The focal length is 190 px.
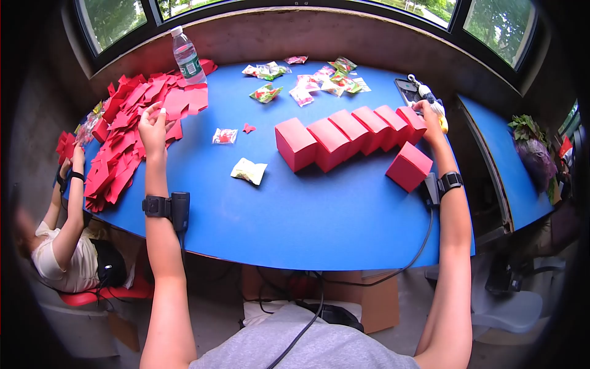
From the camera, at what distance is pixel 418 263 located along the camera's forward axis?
272mm

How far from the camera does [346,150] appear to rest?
32.8 cm

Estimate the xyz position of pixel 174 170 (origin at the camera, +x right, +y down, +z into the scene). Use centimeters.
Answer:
(-28.0, -1.2, 36.4)

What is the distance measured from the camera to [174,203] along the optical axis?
0.923 ft

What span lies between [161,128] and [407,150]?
0.46 m

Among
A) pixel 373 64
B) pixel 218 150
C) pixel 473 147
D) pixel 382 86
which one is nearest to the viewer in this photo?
pixel 218 150

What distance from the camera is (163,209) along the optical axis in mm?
273

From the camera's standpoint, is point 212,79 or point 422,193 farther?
point 212,79

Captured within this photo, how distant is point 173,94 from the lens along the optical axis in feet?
1.18

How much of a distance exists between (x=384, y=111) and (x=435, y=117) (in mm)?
146

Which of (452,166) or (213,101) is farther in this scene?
(213,101)

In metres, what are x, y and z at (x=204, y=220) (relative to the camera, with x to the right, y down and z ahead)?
(-0.176, 0.085, 0.318)

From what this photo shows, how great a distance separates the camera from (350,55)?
53.5 centimetres

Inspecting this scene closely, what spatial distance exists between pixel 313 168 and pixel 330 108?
0.602 feet

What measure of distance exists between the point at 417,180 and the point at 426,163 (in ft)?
0.12

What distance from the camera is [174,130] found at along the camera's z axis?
1.347 ft

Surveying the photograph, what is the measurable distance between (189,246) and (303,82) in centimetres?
46.9

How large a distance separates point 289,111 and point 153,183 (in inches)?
13.31

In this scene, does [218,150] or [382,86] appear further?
[382,86]

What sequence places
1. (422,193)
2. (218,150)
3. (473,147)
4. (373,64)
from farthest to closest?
(473,147), (373,64), (218,150), (422,193)

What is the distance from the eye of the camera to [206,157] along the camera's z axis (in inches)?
14.96

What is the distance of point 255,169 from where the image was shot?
0.35 m

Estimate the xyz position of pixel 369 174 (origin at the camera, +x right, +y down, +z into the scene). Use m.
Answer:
(0.143, -0.002, 0.360)
